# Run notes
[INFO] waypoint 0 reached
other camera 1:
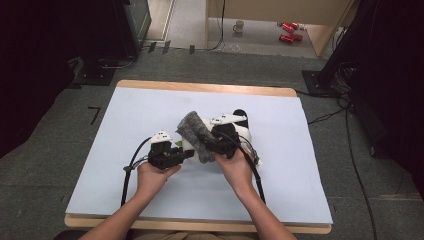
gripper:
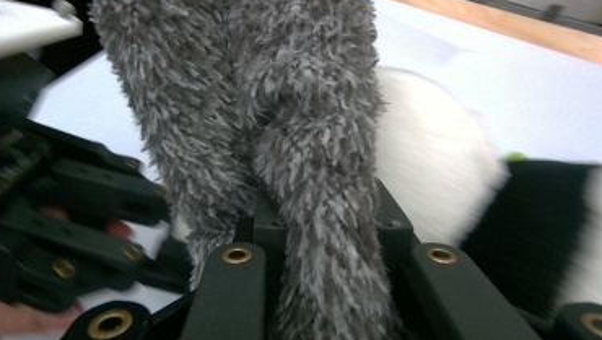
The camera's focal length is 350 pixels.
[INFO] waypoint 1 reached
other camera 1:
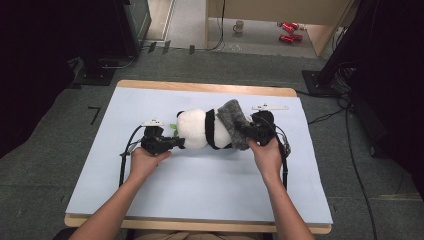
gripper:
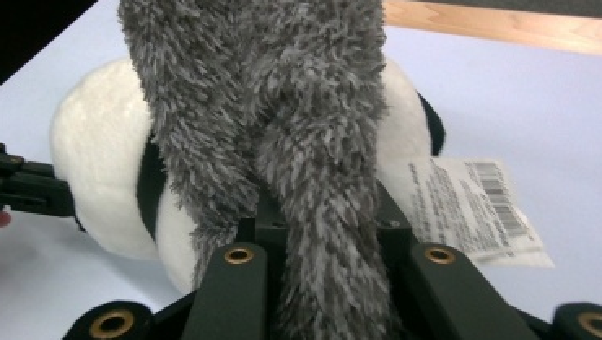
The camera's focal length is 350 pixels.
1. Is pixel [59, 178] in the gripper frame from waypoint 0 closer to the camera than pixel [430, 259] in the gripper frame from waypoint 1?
No
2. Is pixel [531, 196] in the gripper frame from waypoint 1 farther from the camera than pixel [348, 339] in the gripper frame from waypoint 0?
Yes
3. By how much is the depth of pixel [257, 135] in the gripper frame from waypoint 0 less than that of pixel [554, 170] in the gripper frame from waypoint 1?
14.4 cm
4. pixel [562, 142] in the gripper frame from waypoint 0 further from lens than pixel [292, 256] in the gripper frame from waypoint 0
Yes
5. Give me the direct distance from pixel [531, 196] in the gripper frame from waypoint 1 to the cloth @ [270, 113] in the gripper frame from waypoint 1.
20.9 cm
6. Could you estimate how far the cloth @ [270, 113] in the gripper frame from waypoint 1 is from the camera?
8.2 cm
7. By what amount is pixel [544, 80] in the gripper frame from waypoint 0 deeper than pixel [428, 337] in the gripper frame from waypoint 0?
23.5 cm
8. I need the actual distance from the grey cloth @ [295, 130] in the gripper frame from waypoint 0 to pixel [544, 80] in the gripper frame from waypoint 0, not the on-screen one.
30.5 cm
